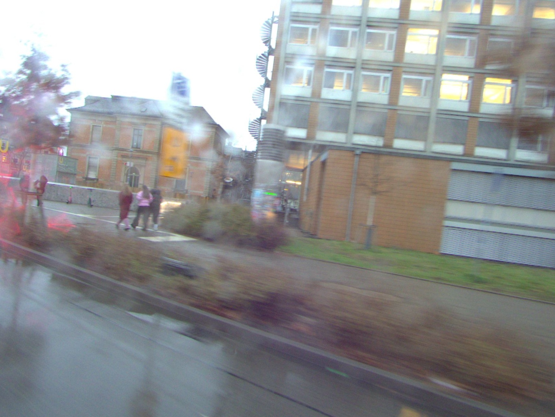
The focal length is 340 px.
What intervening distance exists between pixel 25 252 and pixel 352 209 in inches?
589

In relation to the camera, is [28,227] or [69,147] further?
[69,147]

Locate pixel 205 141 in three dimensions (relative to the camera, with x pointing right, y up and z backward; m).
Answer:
(-1.37, 1.22, -6.50)

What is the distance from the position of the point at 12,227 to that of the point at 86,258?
497 cm

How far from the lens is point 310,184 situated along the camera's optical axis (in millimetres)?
25382

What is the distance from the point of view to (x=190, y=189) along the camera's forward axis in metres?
6.51

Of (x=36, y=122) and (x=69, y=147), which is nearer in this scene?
(x=36, y=122)

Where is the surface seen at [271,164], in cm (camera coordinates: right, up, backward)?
(-21, 149, -1221)

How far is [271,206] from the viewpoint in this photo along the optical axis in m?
12.3

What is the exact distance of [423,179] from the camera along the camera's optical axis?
1829 centimetres

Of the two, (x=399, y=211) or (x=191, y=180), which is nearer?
(x=191, y=180)

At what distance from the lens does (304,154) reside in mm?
34351

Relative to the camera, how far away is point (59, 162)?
117 feet

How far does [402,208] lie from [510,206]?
5355 mm

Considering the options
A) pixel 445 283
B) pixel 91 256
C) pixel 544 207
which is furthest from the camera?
pixel 544 207

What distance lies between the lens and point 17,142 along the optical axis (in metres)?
8.76

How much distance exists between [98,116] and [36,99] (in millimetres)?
40793

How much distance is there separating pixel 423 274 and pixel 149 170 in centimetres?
781

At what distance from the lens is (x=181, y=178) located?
652 cm

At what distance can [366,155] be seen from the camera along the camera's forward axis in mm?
18704

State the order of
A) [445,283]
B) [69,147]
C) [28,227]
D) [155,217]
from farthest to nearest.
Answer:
[69,147] > [445,283] > [28,227] > [155,217]

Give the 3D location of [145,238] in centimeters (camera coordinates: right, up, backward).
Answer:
(-243, -54, -622)

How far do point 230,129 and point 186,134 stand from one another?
0.85 metres
